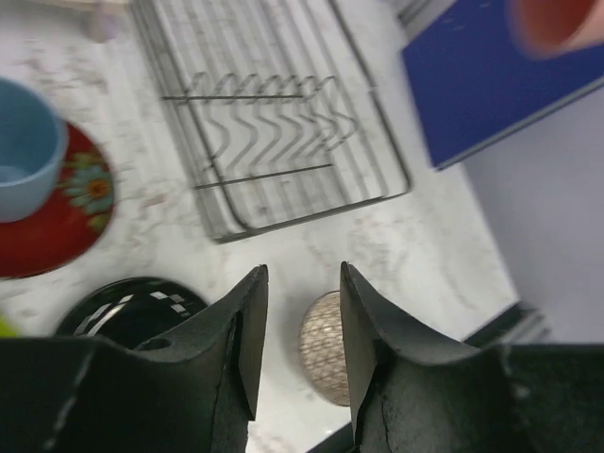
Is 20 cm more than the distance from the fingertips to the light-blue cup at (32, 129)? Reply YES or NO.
NO
